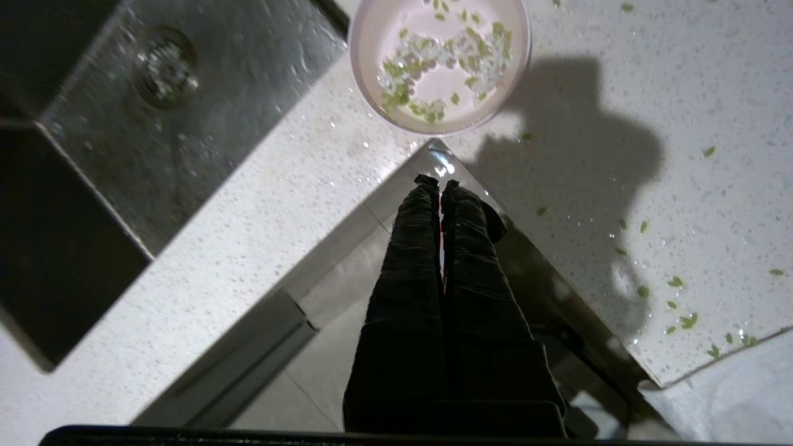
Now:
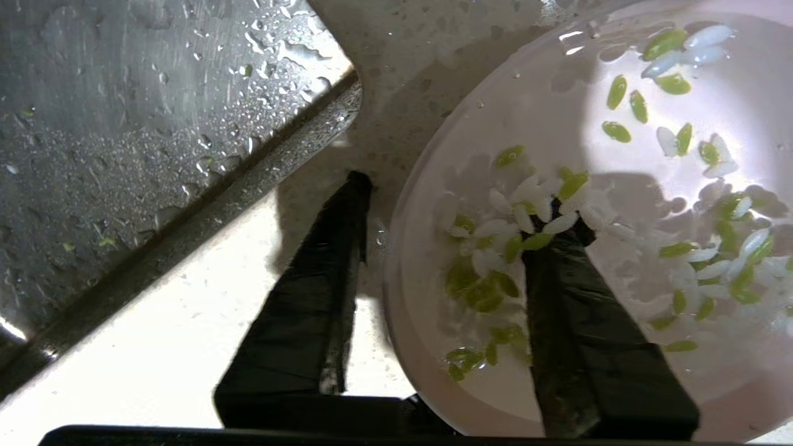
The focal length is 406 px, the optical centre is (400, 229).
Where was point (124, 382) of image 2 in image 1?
[250, 186]
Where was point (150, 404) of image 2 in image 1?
[259, 198]
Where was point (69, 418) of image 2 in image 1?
[223, 212]
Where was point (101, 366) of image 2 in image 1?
[241, 178]
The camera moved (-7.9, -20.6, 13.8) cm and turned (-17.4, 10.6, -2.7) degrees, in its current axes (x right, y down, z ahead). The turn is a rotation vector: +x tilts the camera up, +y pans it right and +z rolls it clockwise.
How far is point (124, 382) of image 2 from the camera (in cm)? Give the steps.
Same point in image 1: (250, 186)
Lens distortion: small
Without the rotation = (250, 186) rotated by (17.4, -10.6, 2.7) degrees = (143, 30)
Parallax in y = 30 - 382 = -352 px
Pixels from centre = 30 - 229 = -199 px
Depth = (focal length * move down - pixels from centre * move ahead) / parallax = (406 * (-20.6) - (-199) * 13.8) / (-352) = (-8363.6 - (-2746.2)) / (-352) = -5617.4 / (-352) = 16.0 cm
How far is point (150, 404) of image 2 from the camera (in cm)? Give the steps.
Same point in image 1: (259, 198)
Lens distortion: small
Without the rotation = (259, 198) rotated by (17.4, -10.6, 2.7) degrees = (157, 47)
Parallax in y = 47 - 404 = -357 px
Pixels from centre = 47 - 229 = -182 px
Depth = (focal length * move down - pixels from centre * move ahead) / parallax = (406 * (-20.6) - (-182) * 13.8) / (-357) = (-8363.6 - (-2511.6)) / (-357) = -5852 / (-357) = 16.4 cm
